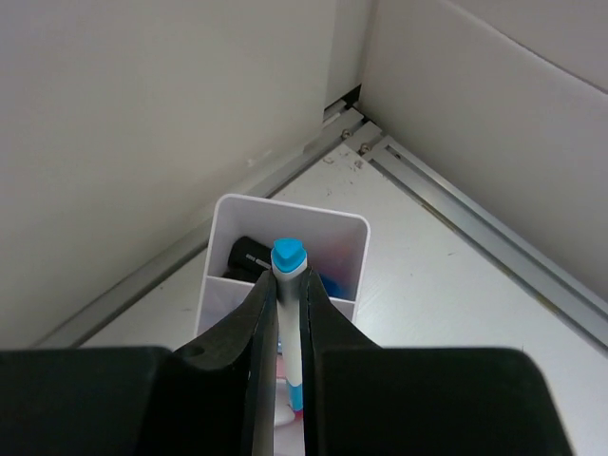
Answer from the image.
Q1. How far would I have to move to get from pixel 22,82 to pixel 203,351 in a straight line? [metres]
A1. 0.180 m.

Q2. does pixel 470,254 exceed 0.8 m in distance from the camera
Answer yes or no.
A2. No.

Q3. Measure how far pixel 199,242 and pixel 539,317 are from each other. [metres]
A3. 0.332 m.

Q4. Depth check: is pixel 61,124 in front of pixel 203,351 from the camera's point of view? Answer yes or no.
A4. No.

Q5. I'm trying to tell which is farther from the camera, pixel 262,208 or pixel 199,242.
A5. Pixel 199,242.

Q6. What depth does the camera see pixel 539,317 at? [metres]
A6. 0.349 m.

Q7. Distance of pixel 61,124 relative to pixel 262,208? [metres]
A7. 0.121 m.

Q8. What's the camera's distance to pixel 22,82? [metres]
A8. 0.176 m.

